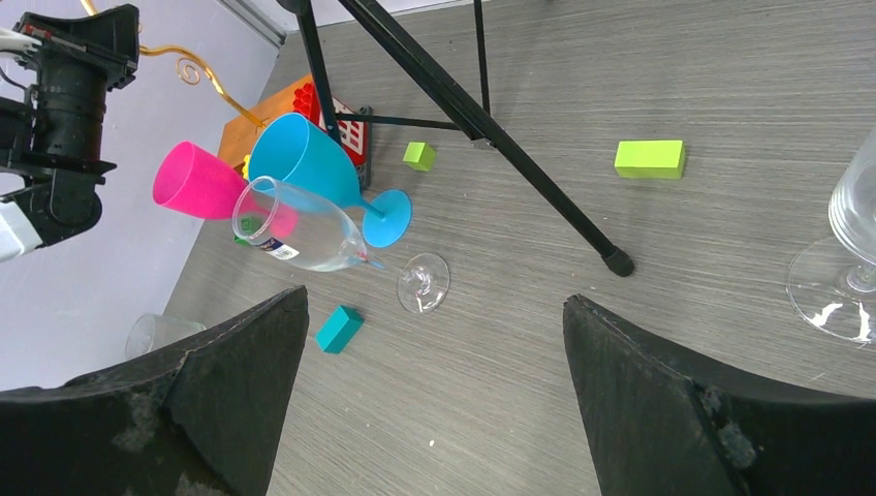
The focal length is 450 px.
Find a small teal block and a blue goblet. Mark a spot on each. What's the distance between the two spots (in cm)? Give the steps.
Small teal block: pixel (339, 330), depth ≈ 49.5 cm
Blue goblet: pixel (290, 142), depth ≈ 45.1 cm
Difference across the image ≈ 20.2 cm
Depth difference = 49.5 - 45.1 = 4.4 cm
Total distance = √(difference across the image² + depth difference²) = √(20.2² + 4.4²) = 20.7 cm
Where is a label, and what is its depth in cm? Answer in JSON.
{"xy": [272, 247], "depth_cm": 31.6}
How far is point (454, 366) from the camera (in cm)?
43.3
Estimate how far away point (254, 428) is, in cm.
11.0
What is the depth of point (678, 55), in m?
0.409
